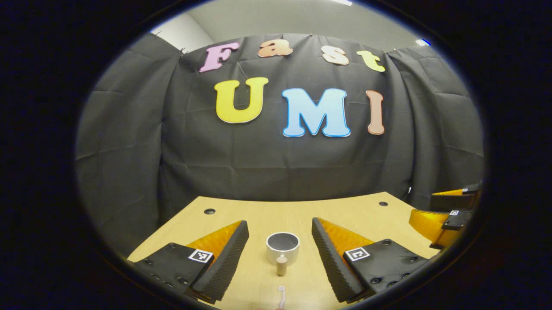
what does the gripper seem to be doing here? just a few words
reaching for a small round object
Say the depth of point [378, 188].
26.6 in
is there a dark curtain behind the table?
yes, a dark curtain hangs behind the table.
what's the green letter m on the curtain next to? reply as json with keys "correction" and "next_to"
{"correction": "the letter m is blue, not green", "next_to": ["yellow u", "orange-brown i"]}
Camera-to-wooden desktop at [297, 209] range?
24.3 in
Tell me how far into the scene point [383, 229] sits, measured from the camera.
14.1 in
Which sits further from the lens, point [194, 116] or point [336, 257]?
point [194, 116]
